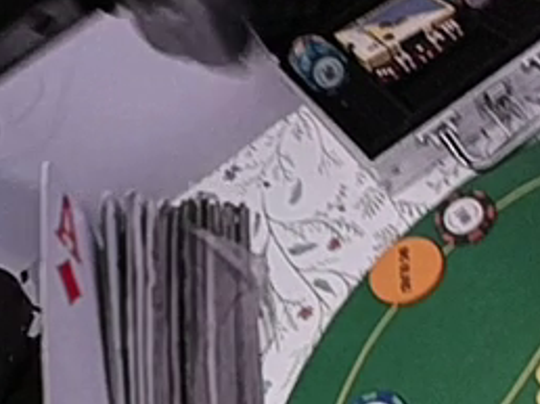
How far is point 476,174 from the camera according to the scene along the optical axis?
0.464 meters

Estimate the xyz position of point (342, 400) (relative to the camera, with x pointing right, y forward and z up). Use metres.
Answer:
(0.043, 0.400, -0.114)

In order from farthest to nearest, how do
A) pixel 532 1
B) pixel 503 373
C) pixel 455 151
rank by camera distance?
pixel 532 1, pixel 455 151, pixel 503 373

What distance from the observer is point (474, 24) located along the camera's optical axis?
55.6 centimetres

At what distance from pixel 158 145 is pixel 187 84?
0.216ft

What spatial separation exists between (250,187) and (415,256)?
0.619 ft

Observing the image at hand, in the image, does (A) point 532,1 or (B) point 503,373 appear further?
(A) point 532,1

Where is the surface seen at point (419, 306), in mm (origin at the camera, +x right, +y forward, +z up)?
(90, 418, -61)

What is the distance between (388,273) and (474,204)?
2.78 inches

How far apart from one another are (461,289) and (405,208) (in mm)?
89

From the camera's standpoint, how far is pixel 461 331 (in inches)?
15.35

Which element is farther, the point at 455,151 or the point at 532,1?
the point at 532,1

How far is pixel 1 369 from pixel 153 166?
30.6 cm

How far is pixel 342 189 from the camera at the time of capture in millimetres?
527

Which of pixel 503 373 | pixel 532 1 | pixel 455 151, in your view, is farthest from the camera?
pixel 532 1

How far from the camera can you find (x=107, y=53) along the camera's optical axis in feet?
2.014

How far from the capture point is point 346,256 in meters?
0.480

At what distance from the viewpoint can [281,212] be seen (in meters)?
0.546

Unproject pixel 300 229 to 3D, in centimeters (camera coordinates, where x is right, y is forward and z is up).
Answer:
(2.2, 52.4, -2.0)

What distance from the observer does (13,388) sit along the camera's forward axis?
1.420ft

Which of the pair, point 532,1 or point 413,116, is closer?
point 413,116

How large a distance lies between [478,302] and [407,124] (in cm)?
14.0

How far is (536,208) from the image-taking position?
42.0cm
